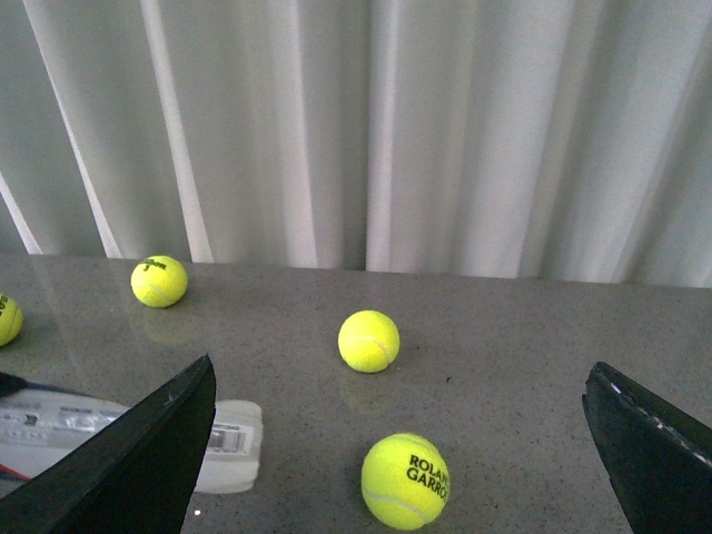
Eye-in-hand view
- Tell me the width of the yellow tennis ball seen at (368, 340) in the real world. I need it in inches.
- I'd estimate 2.6 inches.
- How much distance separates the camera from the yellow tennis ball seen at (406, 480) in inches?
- I'd say 12.4 inches.
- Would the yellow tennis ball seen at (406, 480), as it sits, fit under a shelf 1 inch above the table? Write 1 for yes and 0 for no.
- 0
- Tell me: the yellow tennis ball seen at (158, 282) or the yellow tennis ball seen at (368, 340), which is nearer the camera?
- The nearer one is the yellow tennis ball seen at (368, 340).
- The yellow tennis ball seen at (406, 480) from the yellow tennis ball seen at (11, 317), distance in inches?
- Roughly 19.7 inches in a straight line.
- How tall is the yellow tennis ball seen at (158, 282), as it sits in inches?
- It's 2.5 inches tall.
